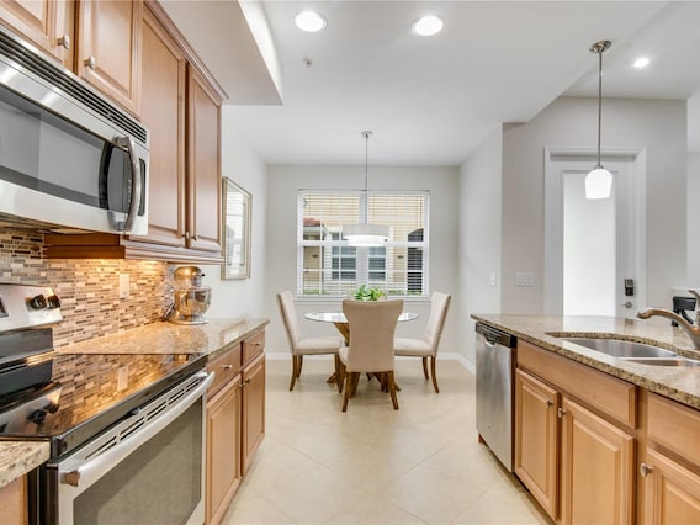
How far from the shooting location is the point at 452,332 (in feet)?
16.4

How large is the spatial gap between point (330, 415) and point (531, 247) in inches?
95.0

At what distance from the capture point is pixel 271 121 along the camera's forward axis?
11.6ft

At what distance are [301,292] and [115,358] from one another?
3721 millimetres

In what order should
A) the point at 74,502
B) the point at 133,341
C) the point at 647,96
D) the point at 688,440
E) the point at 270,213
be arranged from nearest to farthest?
the point at 74,502, the point at 688,440, the point at 133,341, the point at 647,96, the point at 270,213

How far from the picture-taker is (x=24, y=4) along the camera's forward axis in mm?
964

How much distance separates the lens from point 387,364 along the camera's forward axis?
125 inches

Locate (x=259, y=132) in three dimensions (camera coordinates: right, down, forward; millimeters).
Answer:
(-937, -1353, 3858)

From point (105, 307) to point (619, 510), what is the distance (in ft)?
7.21

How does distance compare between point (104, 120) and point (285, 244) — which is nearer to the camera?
point (104, 120)

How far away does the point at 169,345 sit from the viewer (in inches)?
62.0

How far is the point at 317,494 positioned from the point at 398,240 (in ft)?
11.8

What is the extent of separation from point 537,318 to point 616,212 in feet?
6.16

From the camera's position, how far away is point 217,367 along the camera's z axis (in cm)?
161

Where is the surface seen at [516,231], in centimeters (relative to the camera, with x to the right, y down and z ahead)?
(161, -30, 351)

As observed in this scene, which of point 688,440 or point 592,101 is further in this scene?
point 592,101

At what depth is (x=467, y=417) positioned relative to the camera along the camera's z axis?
301cm

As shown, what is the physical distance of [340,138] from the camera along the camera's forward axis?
3990 millimetres

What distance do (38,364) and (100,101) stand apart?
0.87m

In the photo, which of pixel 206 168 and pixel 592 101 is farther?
pixel 592 101

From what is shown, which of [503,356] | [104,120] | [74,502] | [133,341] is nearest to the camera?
[74,502]

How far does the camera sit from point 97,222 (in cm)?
118

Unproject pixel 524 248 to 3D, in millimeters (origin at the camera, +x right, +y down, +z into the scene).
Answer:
(1682, -136, 3502)
